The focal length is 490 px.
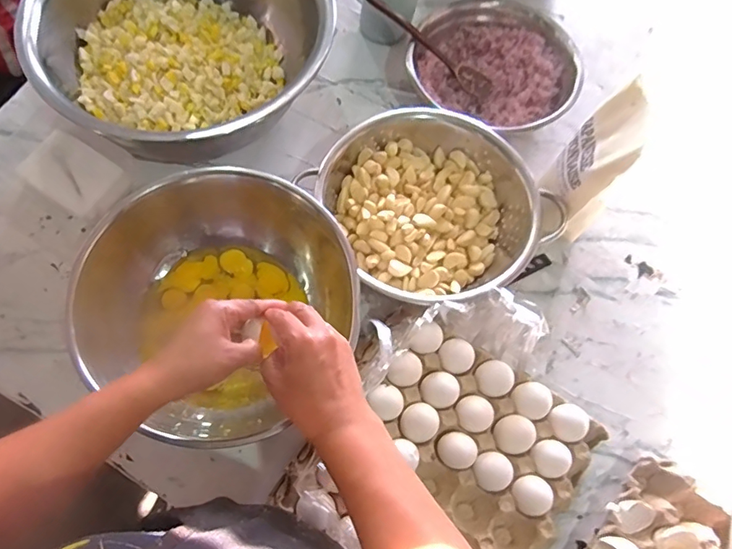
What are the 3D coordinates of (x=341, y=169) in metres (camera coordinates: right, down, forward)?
(-0.040, -0.138, 0.686)

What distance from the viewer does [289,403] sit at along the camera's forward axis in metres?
0.385

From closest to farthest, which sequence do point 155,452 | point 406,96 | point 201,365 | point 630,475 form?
point 201,365, point 155,452, point 630,475, point 406,96

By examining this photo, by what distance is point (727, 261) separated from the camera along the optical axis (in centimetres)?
81.2

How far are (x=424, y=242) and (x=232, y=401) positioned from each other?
315 mm

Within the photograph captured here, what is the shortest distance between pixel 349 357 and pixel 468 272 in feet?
0.968

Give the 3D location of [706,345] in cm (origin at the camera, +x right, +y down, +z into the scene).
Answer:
(44.1, 10.1, 72.6)

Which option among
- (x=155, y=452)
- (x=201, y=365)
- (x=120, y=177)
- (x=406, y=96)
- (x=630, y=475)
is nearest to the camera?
(x=201, y=365)

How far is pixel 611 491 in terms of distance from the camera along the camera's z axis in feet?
1.943

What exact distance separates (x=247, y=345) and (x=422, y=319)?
0.209 metres

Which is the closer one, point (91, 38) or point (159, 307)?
point (159, 307)

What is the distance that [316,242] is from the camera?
576 millimetres

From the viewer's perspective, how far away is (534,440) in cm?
55.9

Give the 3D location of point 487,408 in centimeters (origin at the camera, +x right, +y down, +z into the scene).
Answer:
(13.2, 15.4, 56.4)

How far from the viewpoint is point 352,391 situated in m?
0.395

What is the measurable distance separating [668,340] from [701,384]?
0.066 meters

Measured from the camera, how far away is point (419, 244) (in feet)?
2.134

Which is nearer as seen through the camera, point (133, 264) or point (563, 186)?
point (133, 264)

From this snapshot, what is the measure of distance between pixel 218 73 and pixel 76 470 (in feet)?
2.004

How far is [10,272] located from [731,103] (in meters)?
1.106

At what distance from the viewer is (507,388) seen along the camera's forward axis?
581mm

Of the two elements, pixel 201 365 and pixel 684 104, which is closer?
pixel 201 365

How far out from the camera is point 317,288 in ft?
1.932
